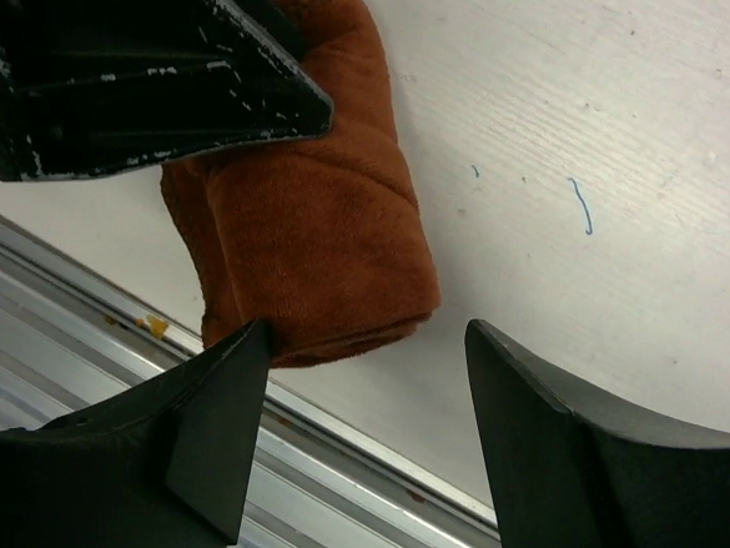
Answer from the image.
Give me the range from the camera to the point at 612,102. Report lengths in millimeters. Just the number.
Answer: 187
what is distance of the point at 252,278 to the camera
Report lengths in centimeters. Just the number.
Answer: 15.5
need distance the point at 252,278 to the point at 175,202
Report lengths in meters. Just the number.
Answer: 0.066
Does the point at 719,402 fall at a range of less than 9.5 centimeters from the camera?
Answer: no
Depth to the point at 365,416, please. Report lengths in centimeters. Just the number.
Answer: 22.7
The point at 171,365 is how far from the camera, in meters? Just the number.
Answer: 0.243
